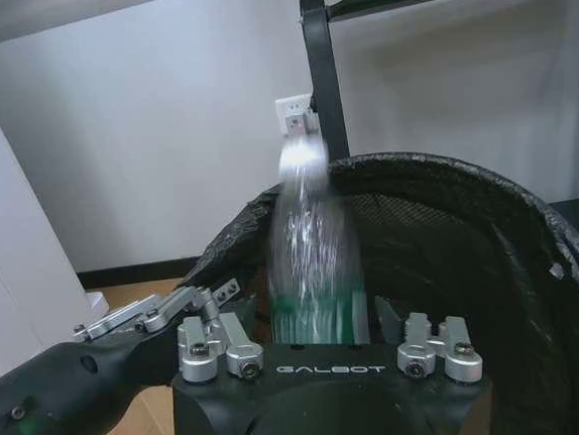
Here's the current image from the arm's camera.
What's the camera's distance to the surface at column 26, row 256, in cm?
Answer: approximately 77.8 cm
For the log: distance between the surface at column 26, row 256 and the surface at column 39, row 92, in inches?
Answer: approximately 16.8 in
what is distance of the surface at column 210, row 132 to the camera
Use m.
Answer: approximately 0.947 m
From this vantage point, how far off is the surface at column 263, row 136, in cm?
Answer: approximately 93.5 cm
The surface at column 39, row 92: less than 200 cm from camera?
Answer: yes
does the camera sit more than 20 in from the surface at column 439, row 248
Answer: no
